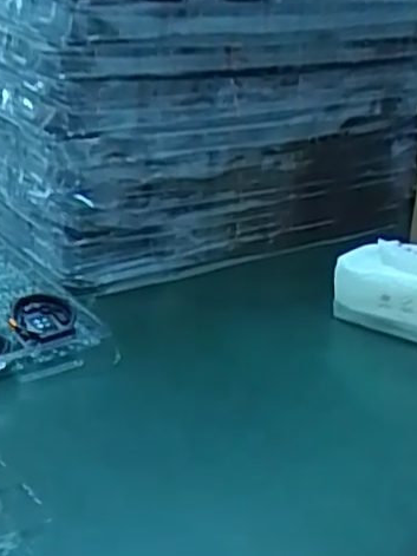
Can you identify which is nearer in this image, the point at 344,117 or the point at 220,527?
the point at 220,527

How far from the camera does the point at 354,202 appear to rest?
0.783 meters

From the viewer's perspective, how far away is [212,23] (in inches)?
23.79

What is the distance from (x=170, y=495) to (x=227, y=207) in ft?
1.191

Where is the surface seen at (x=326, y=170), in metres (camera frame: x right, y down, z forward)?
(0.121, -0.109, 0.748)

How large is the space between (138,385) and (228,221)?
256 mm

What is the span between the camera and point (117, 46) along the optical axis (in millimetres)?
592

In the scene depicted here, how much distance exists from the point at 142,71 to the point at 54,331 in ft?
0.778

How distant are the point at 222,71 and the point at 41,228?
0.213m

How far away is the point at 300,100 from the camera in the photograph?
2.313 feet

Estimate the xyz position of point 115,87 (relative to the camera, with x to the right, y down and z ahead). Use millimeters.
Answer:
(-78, -158, 618)

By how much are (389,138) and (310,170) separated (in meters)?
0.125

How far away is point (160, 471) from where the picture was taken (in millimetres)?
412

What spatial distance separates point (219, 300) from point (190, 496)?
0.271 metres

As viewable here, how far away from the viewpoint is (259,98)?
0.676 m

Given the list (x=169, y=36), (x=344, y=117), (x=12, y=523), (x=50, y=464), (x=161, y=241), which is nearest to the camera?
(x=12, y=523)

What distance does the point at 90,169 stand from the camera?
0.610 meters

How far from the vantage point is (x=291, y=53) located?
68.4cm

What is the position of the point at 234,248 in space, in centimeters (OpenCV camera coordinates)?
(2.6, -2.9, 72.2)

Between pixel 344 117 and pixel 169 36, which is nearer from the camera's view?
pixel 169 36

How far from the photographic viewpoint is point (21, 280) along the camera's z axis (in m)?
0.651

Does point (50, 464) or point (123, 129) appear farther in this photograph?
point (123, 129)

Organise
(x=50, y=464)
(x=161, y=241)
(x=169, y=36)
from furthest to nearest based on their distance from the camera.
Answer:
1. (x=161, y=241)
2. (x=169, y=36)
3. (x=50, y=464)
